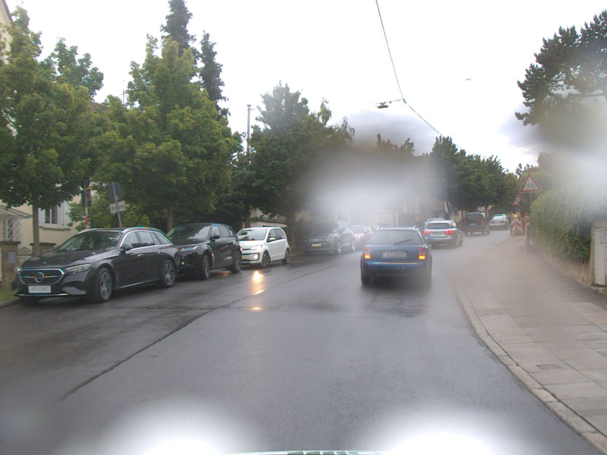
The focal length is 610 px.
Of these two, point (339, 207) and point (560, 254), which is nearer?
point (560, 254)

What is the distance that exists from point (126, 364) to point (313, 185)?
2754 centimetres

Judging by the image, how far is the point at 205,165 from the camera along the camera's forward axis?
71.8 feet

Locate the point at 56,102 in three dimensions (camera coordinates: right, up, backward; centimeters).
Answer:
(-586, 284, -1454)

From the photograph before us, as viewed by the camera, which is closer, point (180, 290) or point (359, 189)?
point (180, 290)

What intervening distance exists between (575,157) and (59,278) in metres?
12.8

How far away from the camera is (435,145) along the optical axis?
73.8 metres

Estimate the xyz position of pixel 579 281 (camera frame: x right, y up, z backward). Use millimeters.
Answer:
(5969, -1119, -13257)

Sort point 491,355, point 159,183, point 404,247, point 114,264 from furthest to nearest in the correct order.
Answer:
point 159,183, point 404,247, point 114,264, point 491,355

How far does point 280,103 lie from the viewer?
32636mm

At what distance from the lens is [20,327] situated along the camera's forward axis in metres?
9.64

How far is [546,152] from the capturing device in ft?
90.6

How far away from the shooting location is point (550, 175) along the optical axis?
24363 mm

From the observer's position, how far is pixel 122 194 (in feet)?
63.9

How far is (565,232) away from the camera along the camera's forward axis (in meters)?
13.2

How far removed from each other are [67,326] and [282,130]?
79.3 ft

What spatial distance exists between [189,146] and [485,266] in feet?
34.5

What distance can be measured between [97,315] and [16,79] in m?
6.35

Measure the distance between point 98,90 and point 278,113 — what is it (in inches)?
632

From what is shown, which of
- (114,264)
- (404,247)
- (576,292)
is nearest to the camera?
(576,292)

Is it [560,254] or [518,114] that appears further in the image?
[518,114]

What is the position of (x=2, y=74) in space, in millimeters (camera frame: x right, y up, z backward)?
(-6700, 3255, -13633)

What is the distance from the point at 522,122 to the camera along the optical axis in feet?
155
